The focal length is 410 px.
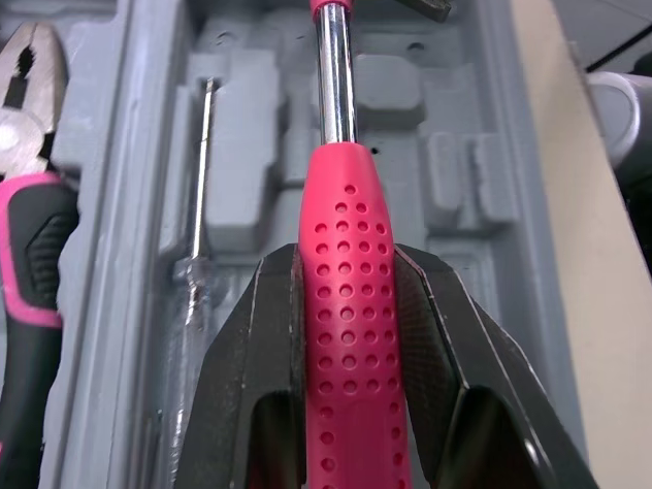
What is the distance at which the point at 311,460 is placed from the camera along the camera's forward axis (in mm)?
79

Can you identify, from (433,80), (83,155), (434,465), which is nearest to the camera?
(434,465)

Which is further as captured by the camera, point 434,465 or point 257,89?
point 257,89

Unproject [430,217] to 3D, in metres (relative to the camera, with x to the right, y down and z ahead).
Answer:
(0.031, -0.008, 0.119)

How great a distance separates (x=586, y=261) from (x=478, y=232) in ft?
0.146

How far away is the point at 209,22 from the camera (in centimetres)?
14.1

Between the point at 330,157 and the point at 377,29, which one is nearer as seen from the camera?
the point at 330,157

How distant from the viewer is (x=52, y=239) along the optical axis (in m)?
0.106

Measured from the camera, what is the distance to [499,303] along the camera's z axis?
119 millimetres

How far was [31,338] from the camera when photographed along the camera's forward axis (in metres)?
0.099

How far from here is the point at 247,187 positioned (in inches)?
4.40

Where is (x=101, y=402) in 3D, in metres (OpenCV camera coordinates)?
(-0.052, 0.037, 0.094)

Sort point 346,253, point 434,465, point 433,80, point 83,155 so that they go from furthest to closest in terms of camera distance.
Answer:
1. point 433,80
2. point 83,155
3. point 346,253
4. point 434,465

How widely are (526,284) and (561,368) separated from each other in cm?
2.3

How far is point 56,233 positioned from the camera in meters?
0.107

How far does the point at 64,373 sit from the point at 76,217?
1.64 inches

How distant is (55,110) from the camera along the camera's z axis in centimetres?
11.8

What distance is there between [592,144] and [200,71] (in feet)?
0.462

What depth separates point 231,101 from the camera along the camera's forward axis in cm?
11.9

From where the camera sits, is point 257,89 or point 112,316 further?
point 257,89

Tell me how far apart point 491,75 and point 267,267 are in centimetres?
9.8

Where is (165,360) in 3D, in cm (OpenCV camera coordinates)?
(-4.2, 3.1, 10.7)
